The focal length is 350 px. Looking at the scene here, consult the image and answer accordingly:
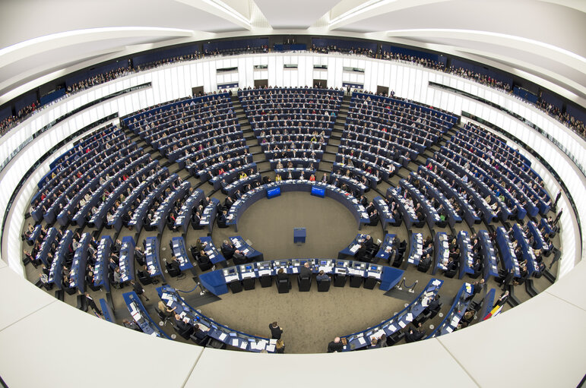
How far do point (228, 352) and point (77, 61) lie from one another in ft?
92.9

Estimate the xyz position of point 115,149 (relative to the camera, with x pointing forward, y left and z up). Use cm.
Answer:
(2281, 1144, 285)

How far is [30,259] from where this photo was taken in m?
15.3

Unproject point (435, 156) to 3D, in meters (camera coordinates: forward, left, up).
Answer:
(22.00, -8.90, 2.37)

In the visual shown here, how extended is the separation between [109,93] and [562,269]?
94.9 feet

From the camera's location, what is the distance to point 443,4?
13.9 metres

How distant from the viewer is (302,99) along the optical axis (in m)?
28.9

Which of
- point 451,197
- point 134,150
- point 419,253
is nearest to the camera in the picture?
point 419,253

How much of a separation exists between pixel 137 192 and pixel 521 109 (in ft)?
77.5

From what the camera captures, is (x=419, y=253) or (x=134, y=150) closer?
(x=419, y=253)

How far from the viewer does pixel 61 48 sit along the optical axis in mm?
16641

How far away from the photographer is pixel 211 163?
2203cm

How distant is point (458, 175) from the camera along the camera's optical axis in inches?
803

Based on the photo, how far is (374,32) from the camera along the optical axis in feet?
100

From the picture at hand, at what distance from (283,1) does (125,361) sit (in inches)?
673

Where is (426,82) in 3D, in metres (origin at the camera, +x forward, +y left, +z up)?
(29.20, -11.06, 9.24)

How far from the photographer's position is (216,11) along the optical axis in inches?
728

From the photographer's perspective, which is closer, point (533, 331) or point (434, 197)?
point (533, 331)

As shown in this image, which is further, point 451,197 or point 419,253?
point 451,197

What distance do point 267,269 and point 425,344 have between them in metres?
11.9

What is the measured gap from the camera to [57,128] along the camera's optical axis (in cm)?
2186

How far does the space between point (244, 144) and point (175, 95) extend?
1089 centimetres

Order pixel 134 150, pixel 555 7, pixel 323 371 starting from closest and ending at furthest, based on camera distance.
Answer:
1. pixel 323 371
2. pixel 555 7
3. pixel 134 150
